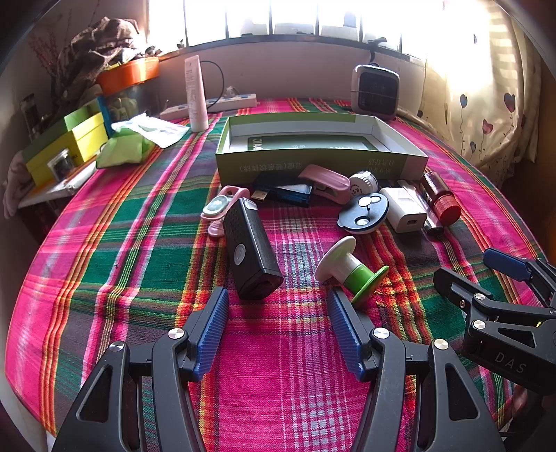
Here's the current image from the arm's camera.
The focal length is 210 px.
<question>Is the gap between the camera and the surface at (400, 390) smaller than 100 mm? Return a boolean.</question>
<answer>true</answer>
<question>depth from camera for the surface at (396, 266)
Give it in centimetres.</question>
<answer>13.8</answer>
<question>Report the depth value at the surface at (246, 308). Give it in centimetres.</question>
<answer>12.1</answer>
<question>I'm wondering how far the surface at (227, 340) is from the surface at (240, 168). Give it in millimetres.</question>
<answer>149</answer>
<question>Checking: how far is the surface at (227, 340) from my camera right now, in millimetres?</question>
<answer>107</answer>
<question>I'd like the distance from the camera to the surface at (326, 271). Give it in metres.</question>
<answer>0.116</answer>
